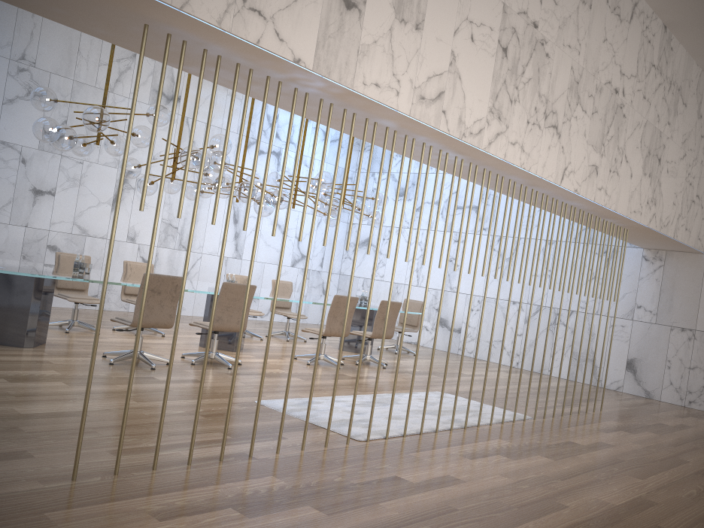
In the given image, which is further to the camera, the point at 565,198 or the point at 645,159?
the point at 645,159

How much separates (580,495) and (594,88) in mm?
4324

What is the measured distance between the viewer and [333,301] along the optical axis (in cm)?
897

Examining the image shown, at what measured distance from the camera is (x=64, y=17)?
3.84m

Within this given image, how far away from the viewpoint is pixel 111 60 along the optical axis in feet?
25.6

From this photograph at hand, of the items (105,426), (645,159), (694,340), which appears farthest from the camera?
(694,340)

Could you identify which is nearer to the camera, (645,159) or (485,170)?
(485,170)

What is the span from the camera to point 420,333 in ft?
18.6

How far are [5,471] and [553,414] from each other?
19.7 ft

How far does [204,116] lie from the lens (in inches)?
507

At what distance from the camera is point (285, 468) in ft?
14.1

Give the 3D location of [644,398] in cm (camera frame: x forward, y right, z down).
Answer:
(1105, 488, 223)

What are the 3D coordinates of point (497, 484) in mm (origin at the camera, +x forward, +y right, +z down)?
(4669, 1022, 1544)

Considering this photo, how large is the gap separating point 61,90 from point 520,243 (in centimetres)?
863

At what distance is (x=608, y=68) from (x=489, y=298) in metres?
6.68

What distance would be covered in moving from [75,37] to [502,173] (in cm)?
796

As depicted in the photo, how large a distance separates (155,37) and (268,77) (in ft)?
2.32

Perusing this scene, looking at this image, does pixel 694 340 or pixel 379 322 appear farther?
pixel 694 340

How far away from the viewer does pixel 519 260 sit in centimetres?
1297

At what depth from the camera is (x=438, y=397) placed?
783 centimetres

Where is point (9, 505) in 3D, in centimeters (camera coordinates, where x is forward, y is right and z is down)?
(310, -158, 112)

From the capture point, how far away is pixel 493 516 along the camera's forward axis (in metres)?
3.97

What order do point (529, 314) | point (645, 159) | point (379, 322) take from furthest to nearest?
1. point (379, 322)
2. point (645, 159)
3. point (529, 314)
